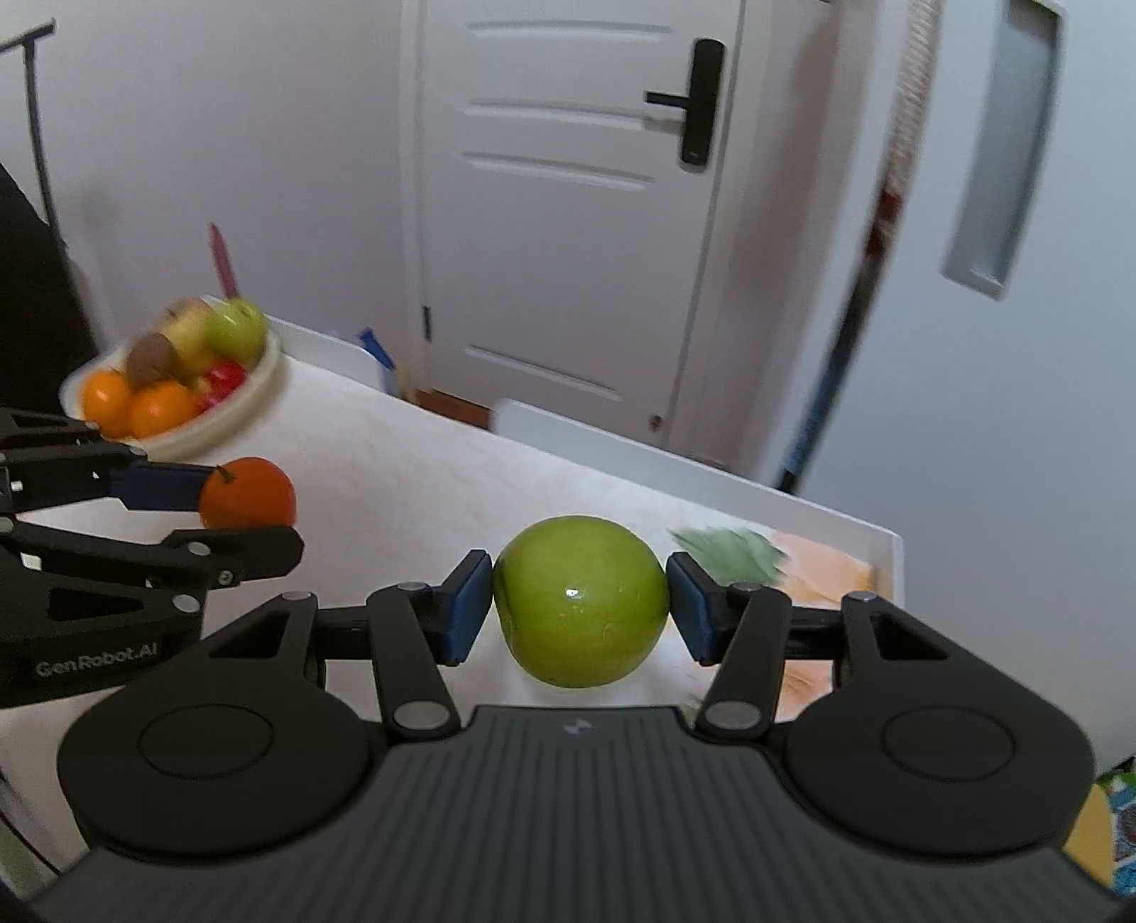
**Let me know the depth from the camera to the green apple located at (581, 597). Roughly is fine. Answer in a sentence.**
The green apple located at (581, 597) sits about 12 centimeters away.

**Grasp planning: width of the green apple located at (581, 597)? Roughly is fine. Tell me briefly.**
roughly 4 centimeters

